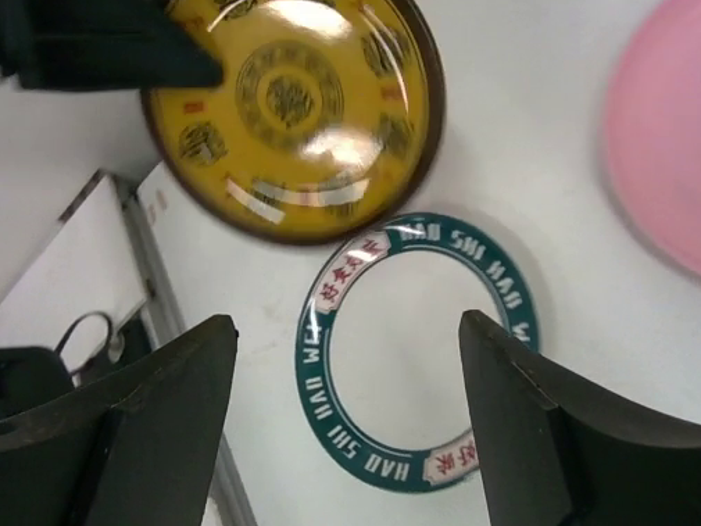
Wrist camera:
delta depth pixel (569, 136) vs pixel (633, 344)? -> 46 mm.
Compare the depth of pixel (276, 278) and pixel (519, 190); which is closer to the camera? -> Pixel (519, 190).
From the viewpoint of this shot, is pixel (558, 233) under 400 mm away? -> Yes.
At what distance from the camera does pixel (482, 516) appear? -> 318 mm.
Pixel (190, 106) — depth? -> 266 mm.
